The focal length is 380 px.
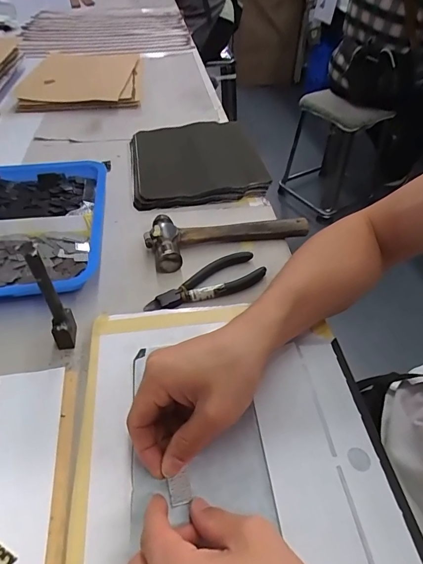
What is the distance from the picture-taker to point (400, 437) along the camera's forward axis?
1.480 ft

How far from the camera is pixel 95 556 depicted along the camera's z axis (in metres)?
0.256

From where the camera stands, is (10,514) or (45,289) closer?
(10,514)

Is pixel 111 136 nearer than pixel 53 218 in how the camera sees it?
No

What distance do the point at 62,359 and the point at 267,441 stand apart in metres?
0.211

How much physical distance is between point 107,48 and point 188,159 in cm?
67.6

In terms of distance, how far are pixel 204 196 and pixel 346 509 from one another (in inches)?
16.15

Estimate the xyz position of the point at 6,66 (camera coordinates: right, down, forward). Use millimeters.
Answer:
(-475, -499, 882)

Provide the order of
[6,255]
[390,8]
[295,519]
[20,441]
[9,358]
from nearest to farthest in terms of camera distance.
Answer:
[295,519] < [20,441] < [9,358] < [6,255] < [390,8]

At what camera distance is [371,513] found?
272 millimetres

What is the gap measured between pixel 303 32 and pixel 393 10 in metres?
1.378

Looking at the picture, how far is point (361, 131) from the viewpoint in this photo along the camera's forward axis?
4.871 feet

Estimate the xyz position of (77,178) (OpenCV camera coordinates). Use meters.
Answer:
(-0.203, -0.158, 0.577)

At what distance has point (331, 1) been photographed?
1960mm

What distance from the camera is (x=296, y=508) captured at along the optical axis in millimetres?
272

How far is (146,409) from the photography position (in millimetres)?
273

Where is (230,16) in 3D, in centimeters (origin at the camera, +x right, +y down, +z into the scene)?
(8.8, -122.8, 175.7)

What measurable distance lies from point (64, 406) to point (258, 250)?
0.289m

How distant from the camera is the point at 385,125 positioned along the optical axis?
60.17 inches

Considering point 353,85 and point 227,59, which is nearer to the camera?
point 353,85

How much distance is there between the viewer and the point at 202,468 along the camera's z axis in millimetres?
297

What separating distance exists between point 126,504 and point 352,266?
11.59 inches

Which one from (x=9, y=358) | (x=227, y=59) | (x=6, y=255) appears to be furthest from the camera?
(x=227, y=59)
